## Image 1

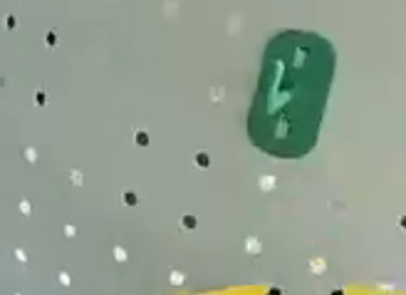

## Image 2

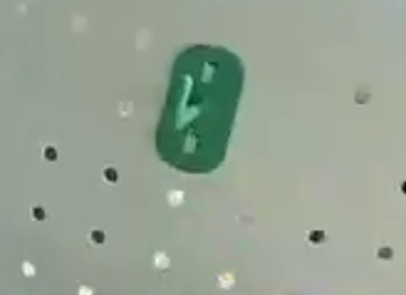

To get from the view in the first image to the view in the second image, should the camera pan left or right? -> right
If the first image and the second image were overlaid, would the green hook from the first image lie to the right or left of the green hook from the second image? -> right
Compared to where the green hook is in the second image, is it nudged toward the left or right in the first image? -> right
